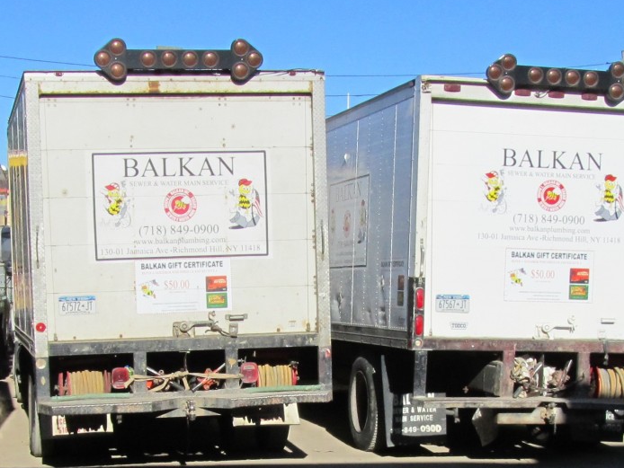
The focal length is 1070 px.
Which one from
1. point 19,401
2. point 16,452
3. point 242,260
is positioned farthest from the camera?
point 19,401

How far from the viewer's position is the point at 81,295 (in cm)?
884

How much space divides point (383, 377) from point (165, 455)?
226 centimetres

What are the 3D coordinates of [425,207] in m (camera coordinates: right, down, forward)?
(1.00, -0.24, 9.42)

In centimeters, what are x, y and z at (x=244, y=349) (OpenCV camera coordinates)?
(-58, 100, 920)

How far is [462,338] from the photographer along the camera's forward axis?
951 cm

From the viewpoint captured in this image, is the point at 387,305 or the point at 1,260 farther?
the point at 1,260

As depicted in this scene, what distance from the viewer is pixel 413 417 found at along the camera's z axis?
32.5ft

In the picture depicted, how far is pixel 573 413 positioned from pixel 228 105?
410 cm

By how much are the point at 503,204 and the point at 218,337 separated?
110 inches

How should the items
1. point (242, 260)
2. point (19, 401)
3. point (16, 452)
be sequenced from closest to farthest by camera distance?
point (242, 260)
point (16, 452)
point (19, 401)

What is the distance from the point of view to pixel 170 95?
894 cm

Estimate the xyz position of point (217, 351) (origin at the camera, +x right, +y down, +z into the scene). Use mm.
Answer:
(-831, 1032, 9367)

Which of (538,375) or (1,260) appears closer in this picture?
(538,375)

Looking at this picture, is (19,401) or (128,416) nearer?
(128,416)

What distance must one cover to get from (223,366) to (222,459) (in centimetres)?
142

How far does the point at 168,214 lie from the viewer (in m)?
8.99

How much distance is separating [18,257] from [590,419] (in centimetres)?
571

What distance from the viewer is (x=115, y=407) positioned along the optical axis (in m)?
8.65

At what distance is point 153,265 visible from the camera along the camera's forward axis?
8964 mm

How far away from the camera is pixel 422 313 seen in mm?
9412

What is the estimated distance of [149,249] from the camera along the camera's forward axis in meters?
8.95

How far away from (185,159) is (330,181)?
3534 mm
